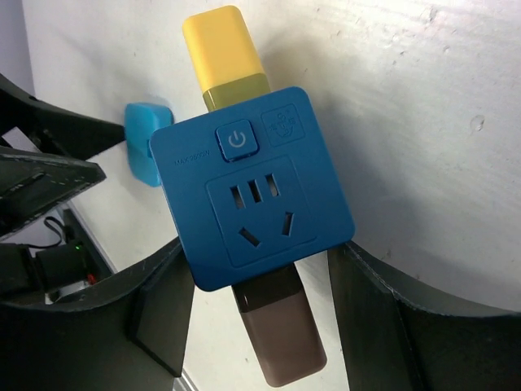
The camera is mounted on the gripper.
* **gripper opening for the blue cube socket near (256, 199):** 5.6 centimetres
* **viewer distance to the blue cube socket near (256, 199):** 10.9 centimetres
